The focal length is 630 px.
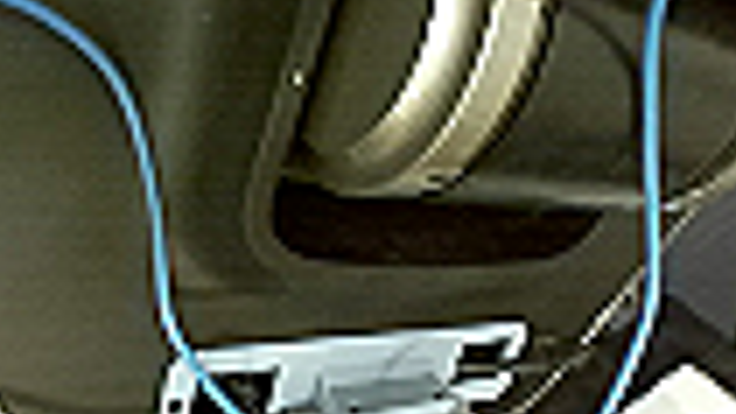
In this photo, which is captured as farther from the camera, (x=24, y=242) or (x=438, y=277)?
(x=438, y=277)

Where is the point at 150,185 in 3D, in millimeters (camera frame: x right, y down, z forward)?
(-77, -7, 222)

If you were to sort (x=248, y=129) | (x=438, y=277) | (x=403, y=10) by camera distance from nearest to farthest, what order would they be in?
1. (x=403, y=10)
2. (x=248, y=129)
3. (x=438, y=277)

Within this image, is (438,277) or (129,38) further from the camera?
(438,277)

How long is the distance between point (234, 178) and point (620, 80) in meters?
0.13

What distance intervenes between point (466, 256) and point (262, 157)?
132 millimetres

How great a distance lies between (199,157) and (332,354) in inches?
5.21

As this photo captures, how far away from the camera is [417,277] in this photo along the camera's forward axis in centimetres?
28.7

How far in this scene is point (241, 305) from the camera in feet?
0.88

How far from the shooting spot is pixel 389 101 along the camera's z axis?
0.18 m

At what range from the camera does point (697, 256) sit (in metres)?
1.28

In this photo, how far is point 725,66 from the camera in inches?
8.70

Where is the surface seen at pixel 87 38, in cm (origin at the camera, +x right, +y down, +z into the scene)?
(-8.4, -5.1, 18.6)

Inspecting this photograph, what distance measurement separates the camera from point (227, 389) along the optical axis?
28.7cm

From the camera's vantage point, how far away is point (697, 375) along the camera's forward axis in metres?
0.86

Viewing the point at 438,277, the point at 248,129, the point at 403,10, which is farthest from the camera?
the point at 438,277

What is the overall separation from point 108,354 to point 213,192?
8.0 centimetres

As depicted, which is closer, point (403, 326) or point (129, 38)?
point (129, 38)

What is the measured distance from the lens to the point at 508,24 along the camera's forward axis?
0.17 m

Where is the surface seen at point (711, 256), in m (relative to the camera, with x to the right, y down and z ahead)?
(0.712, 0.102, 1.313)

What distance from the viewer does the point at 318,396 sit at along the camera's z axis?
31.5cm

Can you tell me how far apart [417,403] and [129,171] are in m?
0.19

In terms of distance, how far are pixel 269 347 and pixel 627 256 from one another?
0.830 feet
